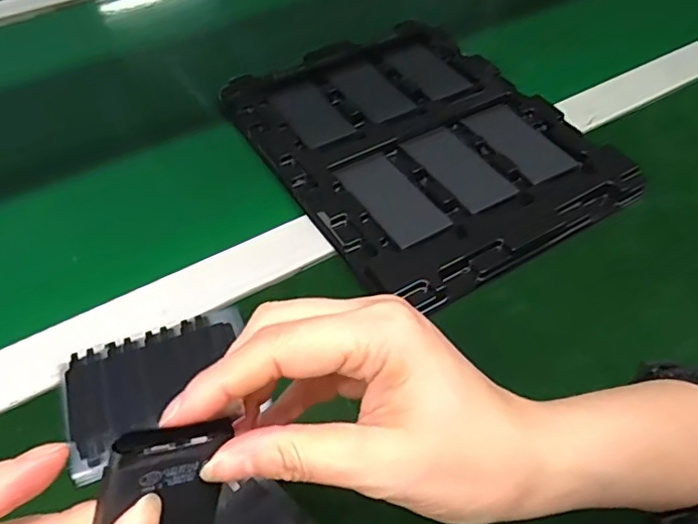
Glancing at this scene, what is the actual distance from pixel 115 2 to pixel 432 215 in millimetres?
431

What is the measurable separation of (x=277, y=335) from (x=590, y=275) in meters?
0.26

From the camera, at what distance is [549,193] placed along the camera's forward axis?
0.41 meters

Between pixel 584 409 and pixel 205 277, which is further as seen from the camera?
pixel 205 277

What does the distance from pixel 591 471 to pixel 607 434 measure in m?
0.02

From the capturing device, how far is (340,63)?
0.53 m

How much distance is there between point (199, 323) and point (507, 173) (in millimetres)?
246

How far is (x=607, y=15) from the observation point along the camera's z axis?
1.24 m

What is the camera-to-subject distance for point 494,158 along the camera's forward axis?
17.18 inches

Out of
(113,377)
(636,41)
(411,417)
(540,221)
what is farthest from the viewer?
(636,41)

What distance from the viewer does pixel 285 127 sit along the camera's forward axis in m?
0.46

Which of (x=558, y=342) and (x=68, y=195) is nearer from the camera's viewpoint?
(x=558, y=342)

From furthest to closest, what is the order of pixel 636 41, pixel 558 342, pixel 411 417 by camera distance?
pixel 636 41, pixel 558 342, pixel 411 417

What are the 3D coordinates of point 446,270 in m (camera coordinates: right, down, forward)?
(0.061, 0.005, 0.361)

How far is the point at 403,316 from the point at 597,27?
4.357ft

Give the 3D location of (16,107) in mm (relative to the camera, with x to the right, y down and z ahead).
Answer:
(-288, -134, 489)

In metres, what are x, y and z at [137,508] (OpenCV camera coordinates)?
(-0.064, 0.074, 0.172)

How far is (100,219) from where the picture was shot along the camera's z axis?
1.450 feet

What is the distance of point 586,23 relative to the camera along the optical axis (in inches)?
51.17

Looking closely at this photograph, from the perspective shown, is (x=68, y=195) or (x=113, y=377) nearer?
(x=113, y=377)

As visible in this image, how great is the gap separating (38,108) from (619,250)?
18.76 inches

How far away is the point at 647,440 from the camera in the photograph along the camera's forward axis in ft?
0.68

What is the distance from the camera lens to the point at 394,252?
0.37 meters
